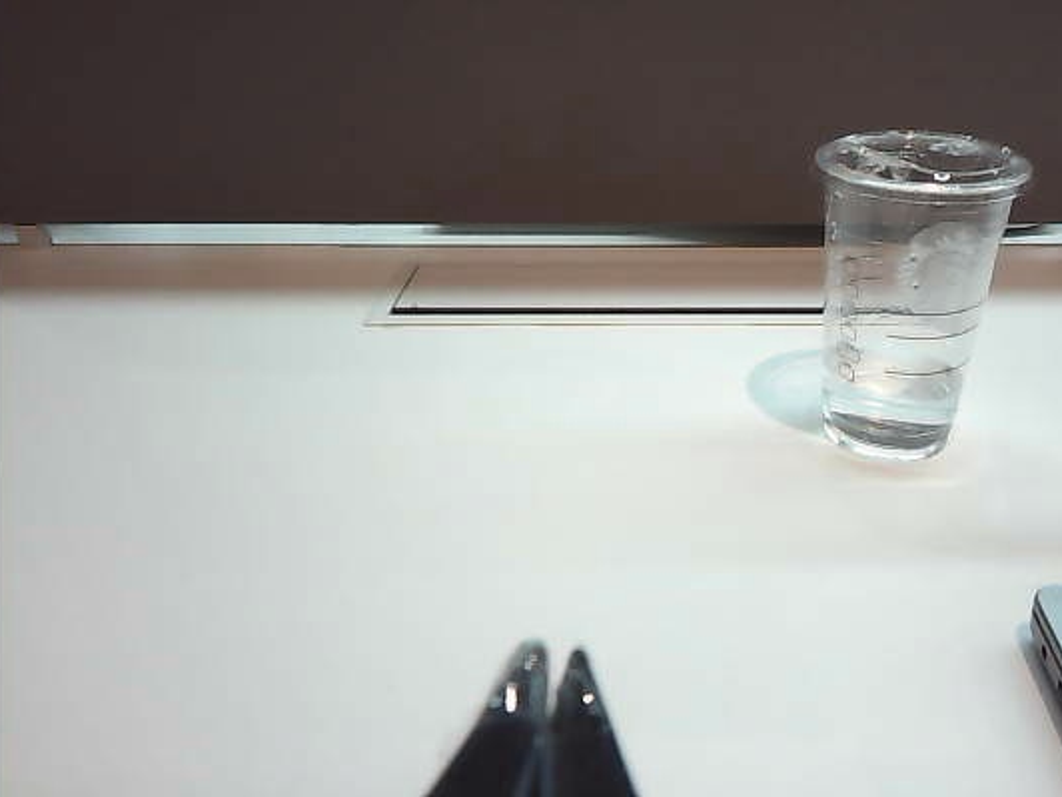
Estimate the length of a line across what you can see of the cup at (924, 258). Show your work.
Real size ≈ 16.2 cm
Endpoints: (924, 132), (924, 456)
Apparent size = 456 − 132 = 324 px
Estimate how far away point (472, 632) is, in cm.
34.5
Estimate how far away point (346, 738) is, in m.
0.300
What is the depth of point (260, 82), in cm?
64.9
